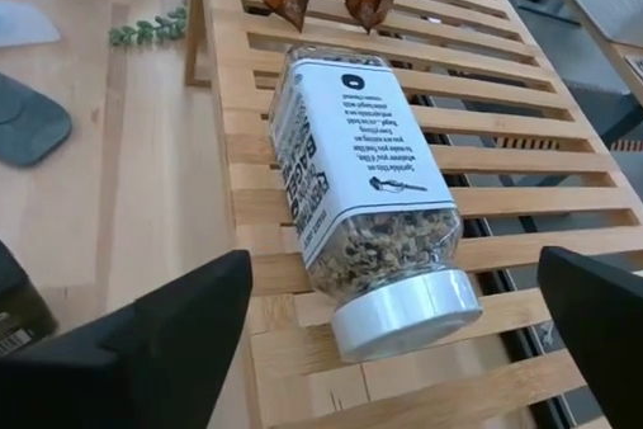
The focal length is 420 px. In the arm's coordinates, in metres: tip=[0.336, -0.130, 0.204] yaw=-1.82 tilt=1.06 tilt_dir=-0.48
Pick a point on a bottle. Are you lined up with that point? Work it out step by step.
Bottle: pixel (364, 224)
Going straight down, the gripper lands at: (386, 281)
Offset right in the picture ≈ -0.007 m
Offset up in the picture ≈ 0.015 m
Picture right, in the arm's axes = (cos(yaw), sin(yaw)) = (cos(-1.82), sin(-1.82)) = (-0.247, -0.969)
Picture up, in the arm's axes = (-sin(yaw), cos(yaw)) = (0.969, -0.247)
Move = offset right × picture right + offset up × picture up = -0.007 × (-0.247, -0.969) + 0.015 × (0.969, -0.247) = (0.016, 0.003) m
Goal = tip + move = (0.336, -0.130) + (0.016, 0.003) = (0.352, -0.127) m
Length of the move = √(0.016² + 0.003²) = 0.016 m
Lined up (within 0.02 m)? 0.016 < 0.02, so yes
